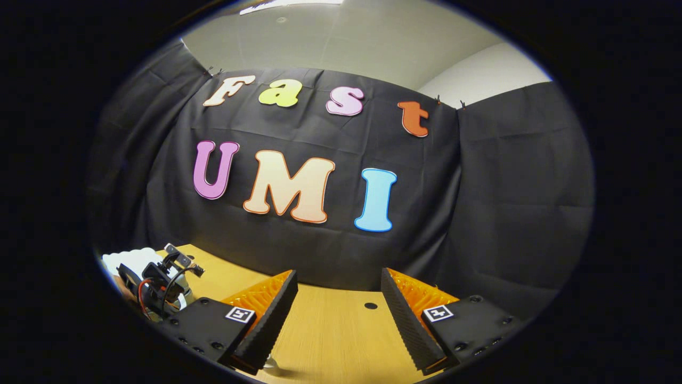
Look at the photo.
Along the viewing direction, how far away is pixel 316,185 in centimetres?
68.3

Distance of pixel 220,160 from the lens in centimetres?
62.4

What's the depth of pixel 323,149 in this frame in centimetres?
71.3

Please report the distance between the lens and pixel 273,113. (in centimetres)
70.2

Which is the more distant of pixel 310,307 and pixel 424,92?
pixel 424,92

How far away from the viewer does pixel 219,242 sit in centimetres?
60.7

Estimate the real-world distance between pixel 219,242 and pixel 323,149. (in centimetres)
67.9

